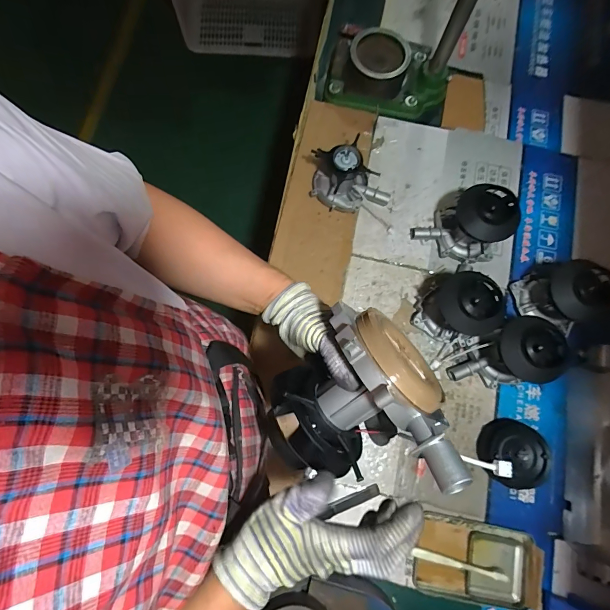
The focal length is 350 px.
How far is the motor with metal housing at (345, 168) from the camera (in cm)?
68.7
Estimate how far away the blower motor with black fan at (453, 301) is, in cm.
62.1
